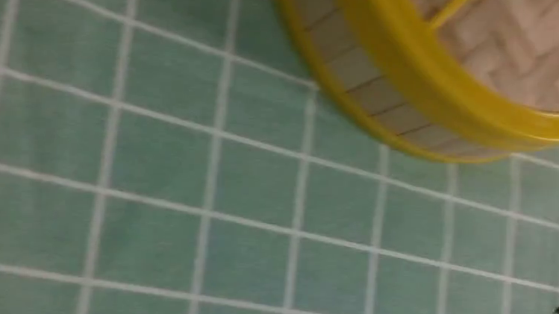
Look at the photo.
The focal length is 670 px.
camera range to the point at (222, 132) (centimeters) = 34
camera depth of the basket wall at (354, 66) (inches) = 13
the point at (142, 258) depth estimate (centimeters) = 31
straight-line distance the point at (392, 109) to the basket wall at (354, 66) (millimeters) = 30
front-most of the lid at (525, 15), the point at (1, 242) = point at (1, 242)
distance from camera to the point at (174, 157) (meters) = 0.32
